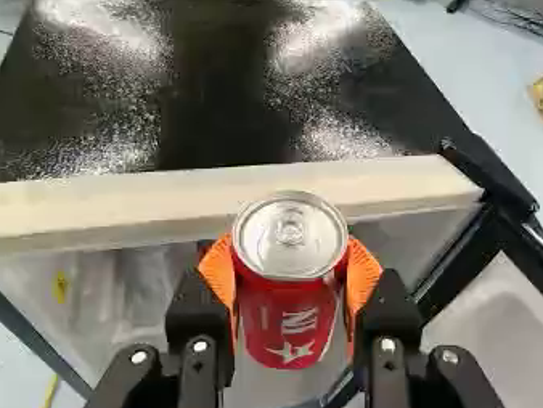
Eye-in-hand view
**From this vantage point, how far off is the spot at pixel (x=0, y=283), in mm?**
Estimated at 310 millimeters.

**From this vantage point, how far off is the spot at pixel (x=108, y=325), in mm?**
Estimated at 573 millimeters.

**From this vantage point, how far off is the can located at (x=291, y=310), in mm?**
Estimated at 185 millimeters.

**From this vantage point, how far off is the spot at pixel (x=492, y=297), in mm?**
Estimated at 328 millimeters.

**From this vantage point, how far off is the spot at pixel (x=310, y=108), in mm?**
Estimated at 392 millimeters.

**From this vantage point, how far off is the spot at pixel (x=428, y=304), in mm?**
Estimated at 456 millimeters.

